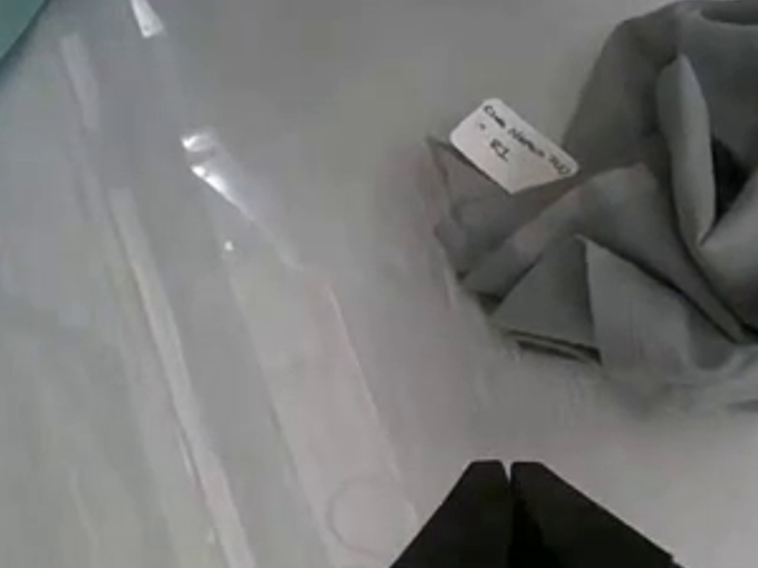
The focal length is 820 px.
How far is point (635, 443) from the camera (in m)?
0.333
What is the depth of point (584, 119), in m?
0.364
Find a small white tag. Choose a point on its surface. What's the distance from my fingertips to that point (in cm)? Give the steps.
Where the fingertips would meet: at (516, 494), depth ~ 10.9 cm
Small white tag: at (519, 160), depth ~ 35.0 cm
Forward = object depth - fingertip depth = 35.0 - 10.9 = 24.1 cm
Right of the fingertips ~ 2.4 cm
Down from the fingertips ~ -10.2 cm
Total distance = sqrt(forward**2 + right**2 + down**2) = sqrt(24.1**2 + 2.4**2 + (-10.2)**2) = 26.3 cm
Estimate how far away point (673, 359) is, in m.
0.272
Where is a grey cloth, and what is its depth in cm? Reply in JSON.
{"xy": [683, 266], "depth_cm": 29.5}
